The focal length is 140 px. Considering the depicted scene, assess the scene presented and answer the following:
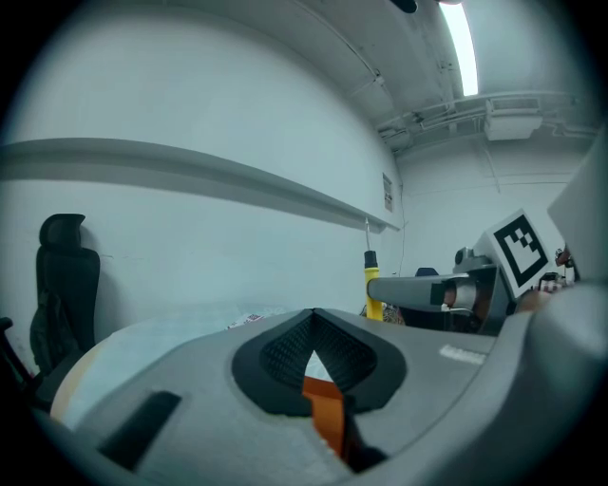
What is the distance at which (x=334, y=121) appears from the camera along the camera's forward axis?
3.773 ft

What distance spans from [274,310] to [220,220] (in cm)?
56.4

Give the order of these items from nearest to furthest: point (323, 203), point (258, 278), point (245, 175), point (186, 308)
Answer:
point (186, 308) → point (245, 175) → point (258, 278) → point (323, 203)

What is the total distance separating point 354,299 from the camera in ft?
5.143

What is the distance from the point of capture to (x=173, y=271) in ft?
1.816

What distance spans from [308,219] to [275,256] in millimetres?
404

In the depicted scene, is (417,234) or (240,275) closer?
(240,275)

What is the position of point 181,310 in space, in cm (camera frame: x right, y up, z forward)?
(-58.9, -32.8, 51.5)

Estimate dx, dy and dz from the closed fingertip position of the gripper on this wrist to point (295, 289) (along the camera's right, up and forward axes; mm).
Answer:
(-84, -306, 925)

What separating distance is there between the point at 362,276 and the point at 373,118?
2352mm

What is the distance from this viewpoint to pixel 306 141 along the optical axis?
36.23 inches

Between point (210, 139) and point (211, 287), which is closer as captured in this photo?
point (210, 139)

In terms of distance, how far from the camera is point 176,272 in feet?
1.845

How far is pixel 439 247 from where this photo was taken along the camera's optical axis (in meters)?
1.832

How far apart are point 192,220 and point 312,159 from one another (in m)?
0.861

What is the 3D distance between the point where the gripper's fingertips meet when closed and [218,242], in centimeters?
77.4

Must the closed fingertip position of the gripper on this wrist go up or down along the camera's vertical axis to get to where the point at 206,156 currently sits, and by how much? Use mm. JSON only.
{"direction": "up", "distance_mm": 466}

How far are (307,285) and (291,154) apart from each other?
95.5cm

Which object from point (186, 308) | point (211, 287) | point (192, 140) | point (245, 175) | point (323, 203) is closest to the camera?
point (192, 140)

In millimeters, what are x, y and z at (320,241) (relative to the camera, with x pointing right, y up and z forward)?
(123, 3, 1210)

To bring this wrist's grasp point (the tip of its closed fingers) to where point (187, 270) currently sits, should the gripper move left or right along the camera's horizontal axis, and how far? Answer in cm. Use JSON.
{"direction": "left", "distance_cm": 61.0}

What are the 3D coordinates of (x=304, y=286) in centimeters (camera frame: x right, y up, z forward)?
(-1.3, -34.7, 109.1)

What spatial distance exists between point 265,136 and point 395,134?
2.427 meters

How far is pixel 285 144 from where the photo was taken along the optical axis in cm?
80.8

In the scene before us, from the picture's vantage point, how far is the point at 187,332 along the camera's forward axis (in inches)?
14.98

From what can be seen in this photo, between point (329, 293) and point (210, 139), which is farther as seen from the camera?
point (329, 293)

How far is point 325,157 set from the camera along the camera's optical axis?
1046 mm
